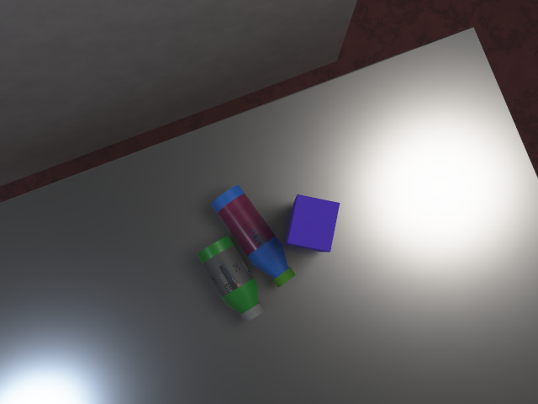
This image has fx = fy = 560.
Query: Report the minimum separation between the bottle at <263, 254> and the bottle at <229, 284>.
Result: 0.4 cm
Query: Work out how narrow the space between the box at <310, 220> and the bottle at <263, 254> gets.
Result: 0.4 cm
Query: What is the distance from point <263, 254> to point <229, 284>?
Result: 5.9 cm
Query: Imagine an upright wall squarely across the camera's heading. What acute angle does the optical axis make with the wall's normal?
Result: 85°
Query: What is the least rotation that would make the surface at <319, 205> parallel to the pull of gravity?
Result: 90°
